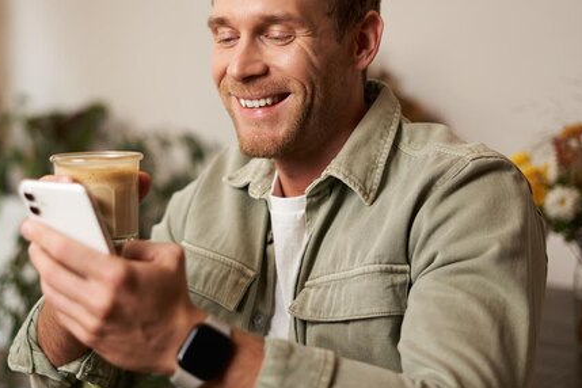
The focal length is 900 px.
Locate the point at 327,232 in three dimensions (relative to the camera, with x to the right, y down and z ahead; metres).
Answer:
(0.05, 0.06, 1.34)

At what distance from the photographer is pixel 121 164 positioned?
1.07 meters

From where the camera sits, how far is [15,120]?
152 inches

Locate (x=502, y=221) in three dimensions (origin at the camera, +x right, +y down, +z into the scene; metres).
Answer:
(0.26, 0.03, 1.14)

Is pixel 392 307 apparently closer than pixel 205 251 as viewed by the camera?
Yes

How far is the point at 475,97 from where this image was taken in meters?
2.50

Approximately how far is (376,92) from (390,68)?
1.21 metres

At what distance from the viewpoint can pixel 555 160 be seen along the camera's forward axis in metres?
1.86

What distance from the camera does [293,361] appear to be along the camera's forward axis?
3.06 ft

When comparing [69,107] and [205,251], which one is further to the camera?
[69,107]

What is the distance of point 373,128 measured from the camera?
1361 mm

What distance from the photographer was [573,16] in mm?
2277

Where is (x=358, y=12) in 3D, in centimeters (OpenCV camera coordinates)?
(11, -29, 144)

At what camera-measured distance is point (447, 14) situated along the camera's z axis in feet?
8.32

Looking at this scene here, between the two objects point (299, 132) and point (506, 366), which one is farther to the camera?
point (299, 132)

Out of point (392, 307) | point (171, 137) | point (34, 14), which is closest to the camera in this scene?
point (392, 307)

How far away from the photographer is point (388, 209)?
1264 mm

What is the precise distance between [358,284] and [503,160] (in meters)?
0.26

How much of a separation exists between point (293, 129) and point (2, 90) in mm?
3426

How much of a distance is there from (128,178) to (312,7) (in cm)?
44

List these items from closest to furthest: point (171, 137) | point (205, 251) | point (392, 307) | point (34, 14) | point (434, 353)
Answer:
1. point (434, 353)
2. point (392, 307)
3. point (205, 251)
4. point (171, 137)
5. point (34, 14)

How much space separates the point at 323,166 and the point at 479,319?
48 cm

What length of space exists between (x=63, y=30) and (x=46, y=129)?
0.59 m
